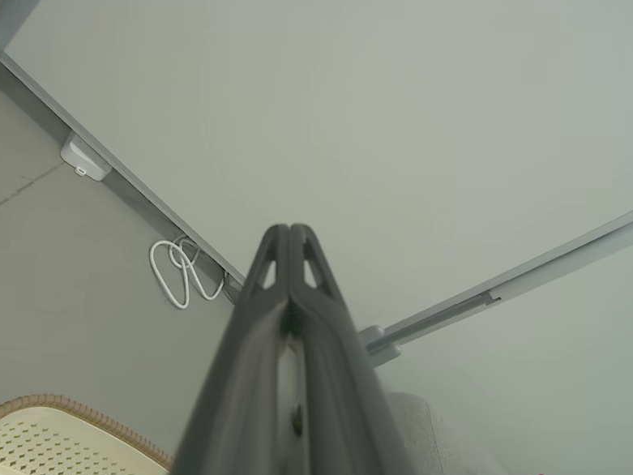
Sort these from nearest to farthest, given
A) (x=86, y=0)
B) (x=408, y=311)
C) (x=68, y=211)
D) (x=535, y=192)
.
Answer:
(x=86, y=0), (x=68, y=211), (x=535, y=192), (x=408, y=311)

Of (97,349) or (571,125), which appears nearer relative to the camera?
(97,349)

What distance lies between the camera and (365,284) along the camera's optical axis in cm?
89.3

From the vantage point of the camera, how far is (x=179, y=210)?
790mm

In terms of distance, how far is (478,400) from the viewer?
3.633 ft

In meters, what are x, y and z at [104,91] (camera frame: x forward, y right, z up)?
(0.653, -0.369, 0.255)

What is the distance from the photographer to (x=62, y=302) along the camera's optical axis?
23.19 inches

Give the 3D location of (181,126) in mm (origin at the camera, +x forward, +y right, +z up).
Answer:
(689, -244, 201)

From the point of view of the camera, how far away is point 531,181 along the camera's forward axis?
73.8 centimetres

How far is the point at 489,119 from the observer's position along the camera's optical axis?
2.206 feet

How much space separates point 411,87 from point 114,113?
1.713 feet

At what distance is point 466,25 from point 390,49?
4.68 inches

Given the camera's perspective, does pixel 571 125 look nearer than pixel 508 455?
Yes

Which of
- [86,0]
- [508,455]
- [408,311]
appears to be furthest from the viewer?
[508,455]

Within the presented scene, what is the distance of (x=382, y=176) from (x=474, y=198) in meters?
0.184

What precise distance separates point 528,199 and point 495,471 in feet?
1.619

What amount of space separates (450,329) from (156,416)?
66.5 cm

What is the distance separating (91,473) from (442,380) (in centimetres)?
86.0

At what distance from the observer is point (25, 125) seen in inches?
26.64

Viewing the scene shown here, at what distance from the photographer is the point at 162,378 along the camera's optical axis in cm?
67.6

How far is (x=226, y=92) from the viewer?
653 mm

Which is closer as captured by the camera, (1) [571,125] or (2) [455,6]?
(2) [455,6]

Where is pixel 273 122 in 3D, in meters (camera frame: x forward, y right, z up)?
(0.682, -0.075, 0.203)
